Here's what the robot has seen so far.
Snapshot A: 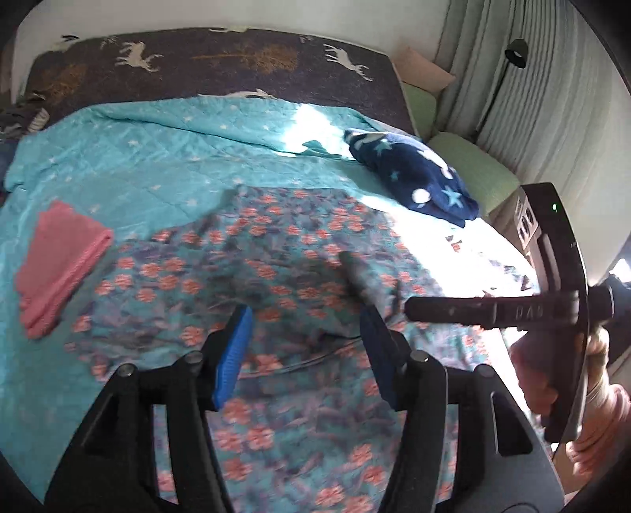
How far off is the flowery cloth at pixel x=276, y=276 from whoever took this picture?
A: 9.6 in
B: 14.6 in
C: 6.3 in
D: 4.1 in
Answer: A: 9.6 in
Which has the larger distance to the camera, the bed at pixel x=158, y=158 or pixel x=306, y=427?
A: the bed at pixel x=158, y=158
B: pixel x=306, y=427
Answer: A: the bed at pixel x=158, y=158
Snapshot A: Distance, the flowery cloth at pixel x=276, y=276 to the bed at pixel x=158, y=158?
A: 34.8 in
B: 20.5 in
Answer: B: 20.5 in
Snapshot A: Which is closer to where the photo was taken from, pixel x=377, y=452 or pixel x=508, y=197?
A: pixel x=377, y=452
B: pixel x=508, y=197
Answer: A: pixel x=377, y=452
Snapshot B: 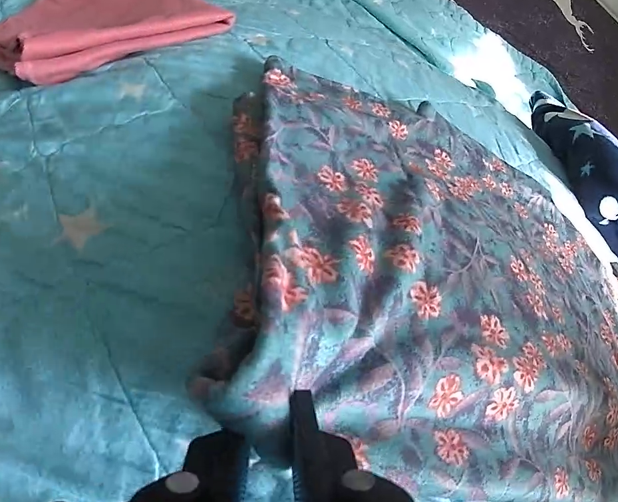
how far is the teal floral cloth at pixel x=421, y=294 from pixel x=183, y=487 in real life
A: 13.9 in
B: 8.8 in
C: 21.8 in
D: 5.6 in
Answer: D: 5.6 in
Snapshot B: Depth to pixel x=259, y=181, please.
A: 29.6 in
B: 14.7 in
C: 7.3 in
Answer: C: 7.3 in
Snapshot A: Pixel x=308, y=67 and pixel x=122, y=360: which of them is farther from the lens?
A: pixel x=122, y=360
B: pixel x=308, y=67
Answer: B: pixel x=308, y=67
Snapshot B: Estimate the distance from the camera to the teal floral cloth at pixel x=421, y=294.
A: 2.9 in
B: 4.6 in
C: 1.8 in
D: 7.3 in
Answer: D: 7.3 in
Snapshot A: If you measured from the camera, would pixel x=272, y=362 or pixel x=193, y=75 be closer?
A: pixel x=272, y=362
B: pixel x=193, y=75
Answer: A: pixel x=272, y=362
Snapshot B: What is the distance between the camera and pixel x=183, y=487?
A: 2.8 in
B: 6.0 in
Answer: A: 2.8 in
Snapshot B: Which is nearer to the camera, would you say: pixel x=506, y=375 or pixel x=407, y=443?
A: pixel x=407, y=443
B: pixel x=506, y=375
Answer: A: pixel x=407, y=443
